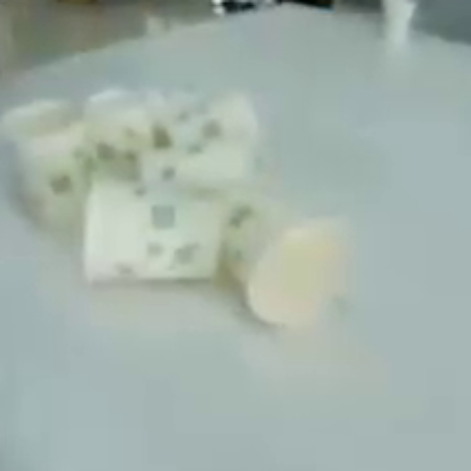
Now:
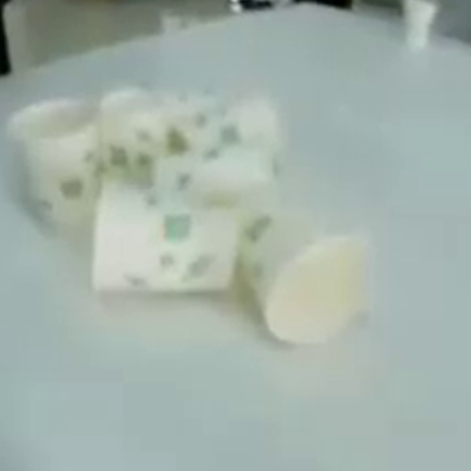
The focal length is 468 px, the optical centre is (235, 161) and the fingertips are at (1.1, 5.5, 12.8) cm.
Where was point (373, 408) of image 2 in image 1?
[357, 390]
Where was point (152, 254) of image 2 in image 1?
[140, 244]
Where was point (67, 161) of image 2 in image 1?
[56, 159]
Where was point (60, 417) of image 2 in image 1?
[55, 406]
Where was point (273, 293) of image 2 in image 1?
[255, 279]
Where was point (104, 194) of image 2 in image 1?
[93, 189]
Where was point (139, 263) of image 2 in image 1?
[128, 252]
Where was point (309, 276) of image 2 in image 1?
[289, 262]
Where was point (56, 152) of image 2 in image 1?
[45, 151]
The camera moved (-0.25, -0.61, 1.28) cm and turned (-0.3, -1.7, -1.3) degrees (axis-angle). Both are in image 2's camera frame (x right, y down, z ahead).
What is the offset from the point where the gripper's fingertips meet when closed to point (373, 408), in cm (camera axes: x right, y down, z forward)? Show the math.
In image 1: (357, 390)
Lens distortion: too large to triangulate
Depth by eye ≈ 22.1 cm
Right of the camera ≈ 7.5 cm
Down from the camera ≈ 13.4 cm
Offset = (right, down, depth) - fingertips = (7.5, 13.4, 22.1) - (1.1, 5.5, 12.8) = (6.4, 7.9, 9.3) cm
Is that point where the fingertips would close? no
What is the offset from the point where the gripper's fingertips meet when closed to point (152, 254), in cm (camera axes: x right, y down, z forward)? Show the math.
In image 1: (140, 244)
Lens distortion: small
With the camera's turn undone = (140, 244) rotated by (0.3, 1.7, 1.3) degrees = (153, 239)
Parallax in y = 239 - 254 = -15 px
Pixels from centre = 239 - 161 = 78 px
Depth = (focal length × move down - pixels from centre × move ahead) / parallax = (468 × (-0.61) - 78 × 1.28) / (-15) = (-285.48 - 99.84) / (-15) = -385.32 / (-15) = 25.7 cm
Right of the camera = (x - centre x) × depth / focal length = (152 - 235) × 25.7 / 468 = -4.6 cm
Down from the camera = (y - centre y) × depth / focal length = (254 - 161) × 25.7 / 468 = 5.1 cm
Offset = (right, down, depth) - fingertips = (-4.6, 5.1, 25.7) - (1.1, 5.5, 12.8) = (-5.7, -0.4, 12.9) cm
Is that point where the fingertips would close? no
